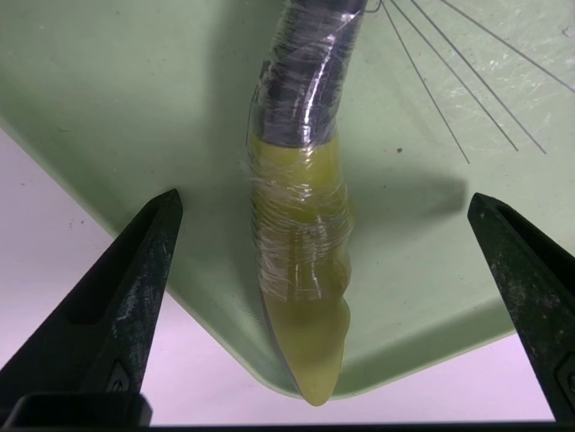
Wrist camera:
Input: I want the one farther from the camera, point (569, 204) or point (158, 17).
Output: point (569, 204)
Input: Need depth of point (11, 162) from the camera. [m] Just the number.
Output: 0.124
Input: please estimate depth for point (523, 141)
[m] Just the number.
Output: 0.119
